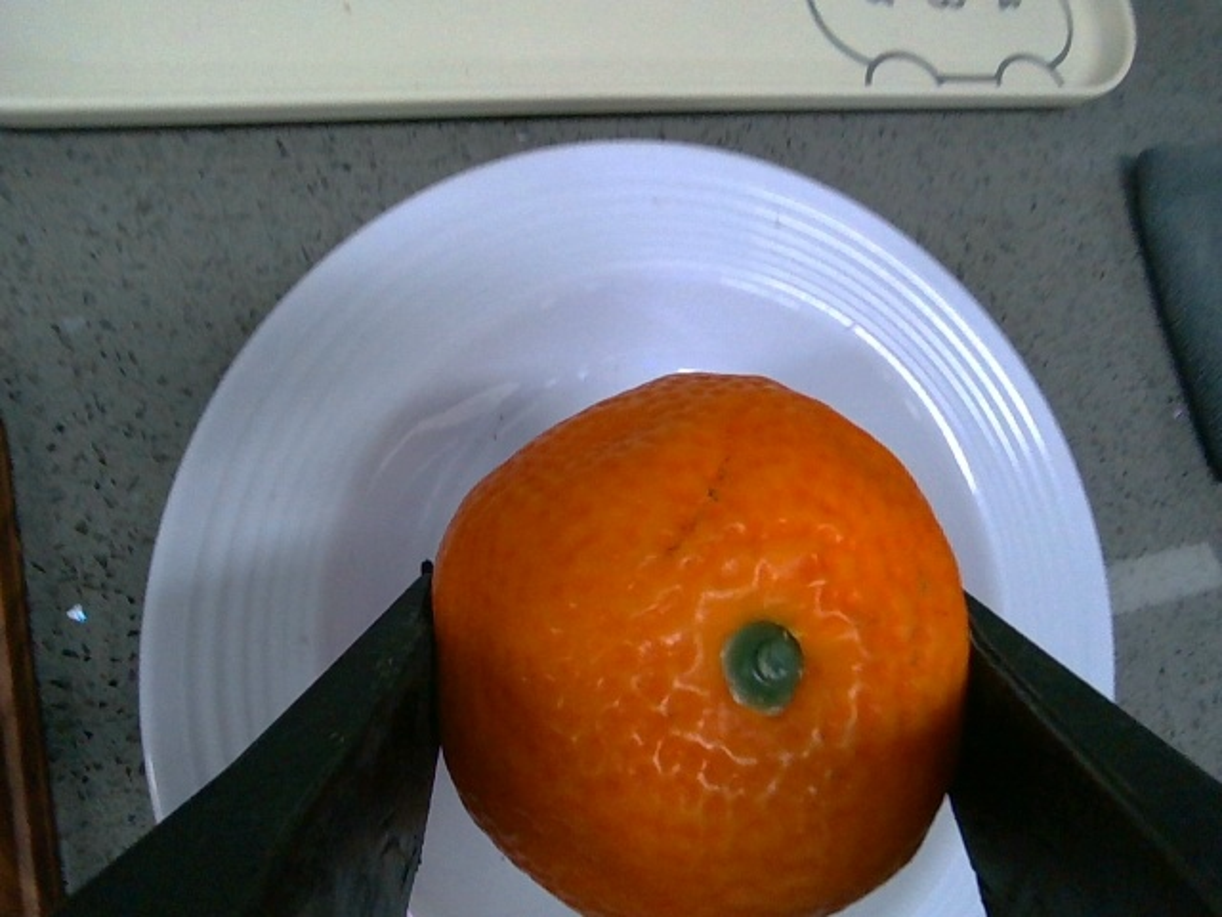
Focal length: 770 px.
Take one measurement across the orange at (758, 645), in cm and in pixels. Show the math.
Real size: about 5.9 cm
Edges: (438, 645), (969, 645)
Size in pixels = 969 - 438 = 531 px
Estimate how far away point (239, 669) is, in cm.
13.4
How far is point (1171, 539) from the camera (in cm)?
25.1
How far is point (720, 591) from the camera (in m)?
0.074
